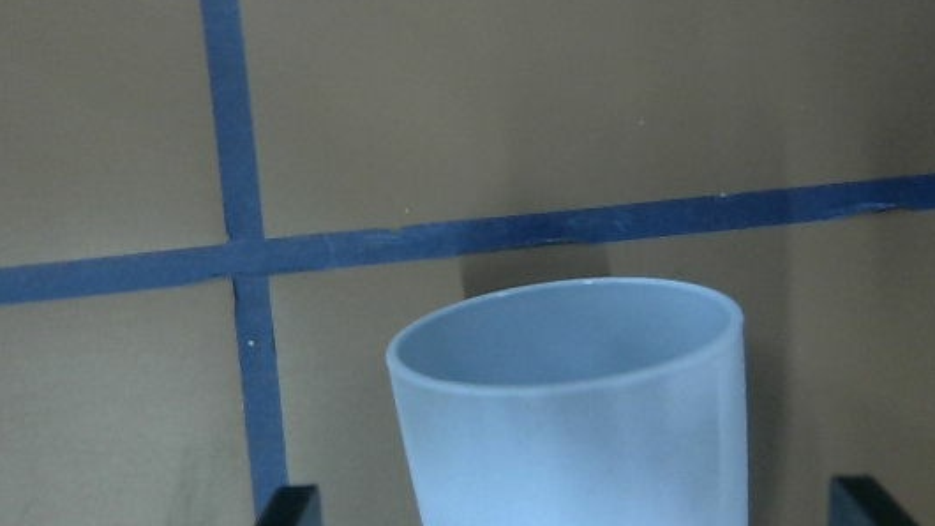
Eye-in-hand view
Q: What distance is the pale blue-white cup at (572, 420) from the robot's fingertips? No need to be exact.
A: ~2 centimeters
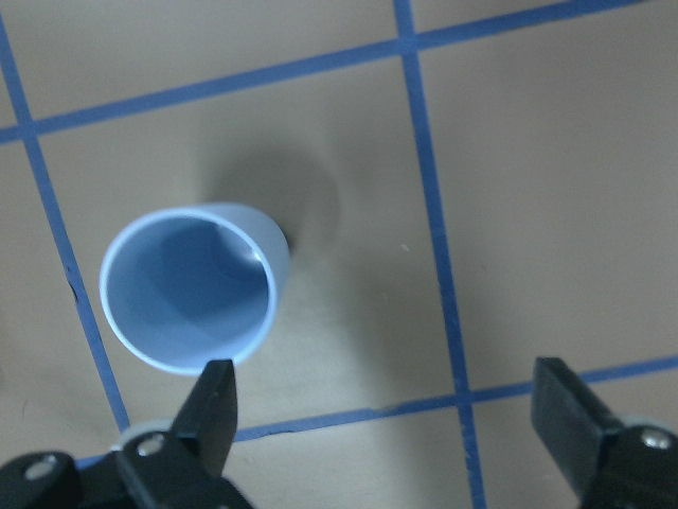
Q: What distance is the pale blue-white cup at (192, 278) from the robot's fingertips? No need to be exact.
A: ~18 centimeters
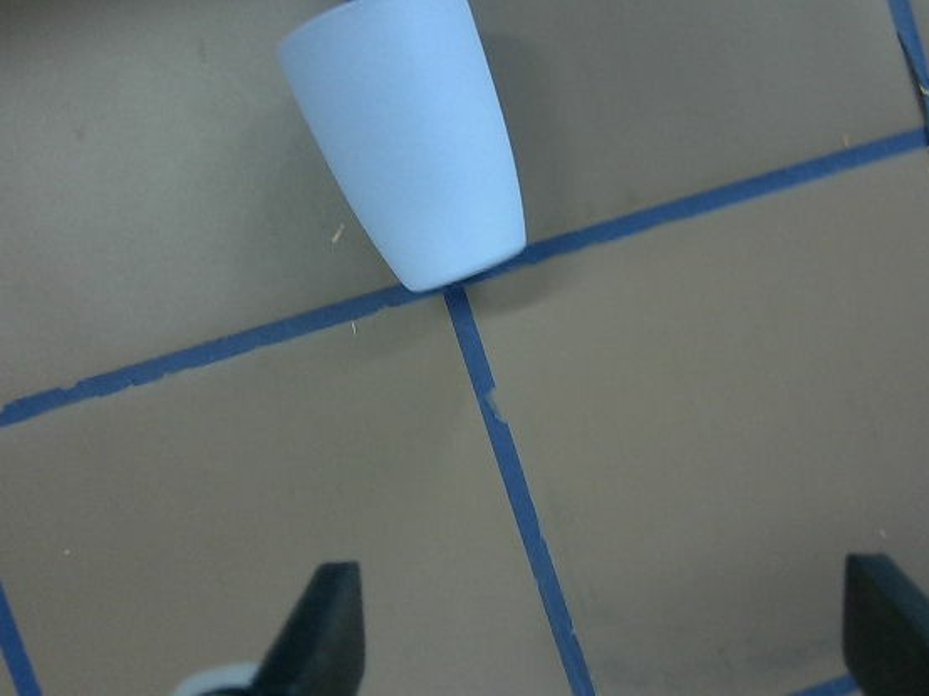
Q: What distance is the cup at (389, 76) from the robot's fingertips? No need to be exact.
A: ~20 centimeters
